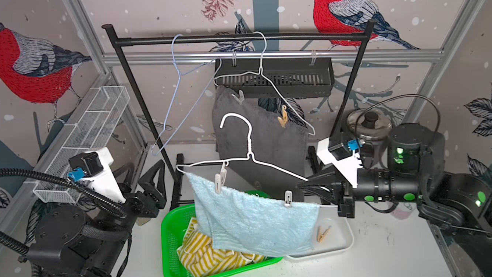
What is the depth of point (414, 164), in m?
0.386
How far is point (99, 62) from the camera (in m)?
0.943
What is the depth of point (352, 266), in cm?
87.0
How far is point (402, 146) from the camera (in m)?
0.378
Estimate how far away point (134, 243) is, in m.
0.950
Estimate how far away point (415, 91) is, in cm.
107.2
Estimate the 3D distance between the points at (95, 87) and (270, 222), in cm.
76.4
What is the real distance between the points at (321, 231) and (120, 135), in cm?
88.3
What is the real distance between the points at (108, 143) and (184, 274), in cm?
47.3
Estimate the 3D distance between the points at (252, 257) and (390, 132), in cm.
58.2
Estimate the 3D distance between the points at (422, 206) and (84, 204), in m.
0.952
